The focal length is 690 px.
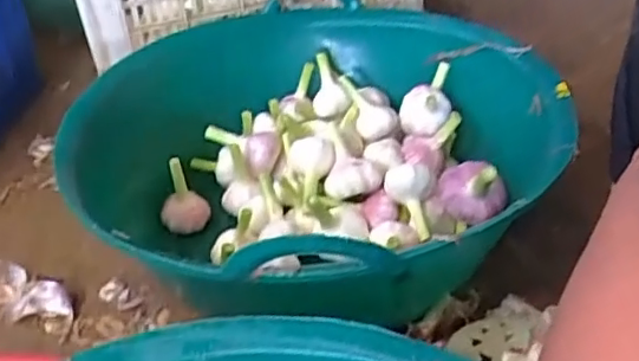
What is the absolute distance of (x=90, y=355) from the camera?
49.9cm

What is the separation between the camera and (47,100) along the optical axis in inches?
49.12

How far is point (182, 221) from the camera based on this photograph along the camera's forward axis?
0.864 metres

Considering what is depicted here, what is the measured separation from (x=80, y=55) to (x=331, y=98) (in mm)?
634

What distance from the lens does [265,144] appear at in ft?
2.872

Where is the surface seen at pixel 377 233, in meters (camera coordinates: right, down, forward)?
(0.065, 0.060, 0.774)

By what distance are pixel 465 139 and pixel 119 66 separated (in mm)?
437

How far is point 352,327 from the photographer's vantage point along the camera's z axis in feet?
1.649

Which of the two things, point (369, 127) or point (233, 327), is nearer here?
point (233, 327)

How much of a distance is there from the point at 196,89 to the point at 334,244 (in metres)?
0.470

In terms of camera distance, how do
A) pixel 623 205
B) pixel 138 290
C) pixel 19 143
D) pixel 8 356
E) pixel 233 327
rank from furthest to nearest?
pixel 19 143 > pixel 138 290 > pixel 8 356 > pixel 233 327 > pixel 623 205

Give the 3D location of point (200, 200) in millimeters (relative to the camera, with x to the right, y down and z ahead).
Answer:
(-152, 26, 872)

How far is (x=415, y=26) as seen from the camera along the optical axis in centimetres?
94.5

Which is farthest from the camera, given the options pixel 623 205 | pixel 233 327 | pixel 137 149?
pixel 137 149

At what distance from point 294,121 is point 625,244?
0.640 m

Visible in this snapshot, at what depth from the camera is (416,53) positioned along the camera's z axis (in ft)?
3.076

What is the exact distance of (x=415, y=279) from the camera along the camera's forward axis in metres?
0.616

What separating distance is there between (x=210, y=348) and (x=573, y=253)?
0.571m

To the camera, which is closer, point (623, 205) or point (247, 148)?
point (623, 205)

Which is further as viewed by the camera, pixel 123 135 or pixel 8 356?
pixel 123 135

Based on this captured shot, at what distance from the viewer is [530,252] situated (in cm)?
91.2

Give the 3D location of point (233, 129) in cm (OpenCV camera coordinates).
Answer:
(-12.0, -7.1, 95.5)

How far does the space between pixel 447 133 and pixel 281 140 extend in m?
0.208
